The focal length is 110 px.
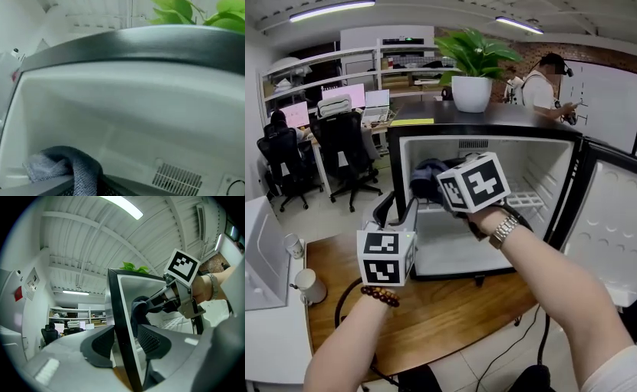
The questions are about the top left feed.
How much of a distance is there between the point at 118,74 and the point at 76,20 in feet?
8.82

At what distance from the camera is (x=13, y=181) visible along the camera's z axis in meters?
0.07

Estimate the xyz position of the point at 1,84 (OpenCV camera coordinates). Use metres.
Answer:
(-1.086, -0.177, 0.712)

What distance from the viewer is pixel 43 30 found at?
1569mm

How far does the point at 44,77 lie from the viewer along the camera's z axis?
7.2 cm

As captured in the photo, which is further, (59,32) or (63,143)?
(59,32)

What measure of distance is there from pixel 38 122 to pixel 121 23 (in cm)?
233.8

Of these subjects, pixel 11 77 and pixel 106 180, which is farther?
pixel 11 77

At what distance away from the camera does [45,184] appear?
5.7cm

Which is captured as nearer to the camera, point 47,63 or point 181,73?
point 181,73

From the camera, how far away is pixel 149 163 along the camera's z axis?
0.684 ft

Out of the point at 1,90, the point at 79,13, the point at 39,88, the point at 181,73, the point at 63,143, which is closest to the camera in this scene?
the point at 181,73

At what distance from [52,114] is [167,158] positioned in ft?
0.70

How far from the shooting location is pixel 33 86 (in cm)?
9.4

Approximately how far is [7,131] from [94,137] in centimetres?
16.0

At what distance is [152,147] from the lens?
218 mm

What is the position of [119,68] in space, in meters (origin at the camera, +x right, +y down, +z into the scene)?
(-0.001, -0.012, 0.048)

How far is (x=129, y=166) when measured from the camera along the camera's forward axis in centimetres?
21.6

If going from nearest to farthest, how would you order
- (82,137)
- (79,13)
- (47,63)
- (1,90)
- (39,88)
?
(47,63), (39,88), (82,137), (1,90), (79,13)

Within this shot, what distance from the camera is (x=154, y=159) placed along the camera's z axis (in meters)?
0.21

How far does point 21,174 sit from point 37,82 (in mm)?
118

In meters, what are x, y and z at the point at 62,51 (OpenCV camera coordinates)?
(-0.037, -0.032, 0.068)

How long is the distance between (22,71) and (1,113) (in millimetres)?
1238
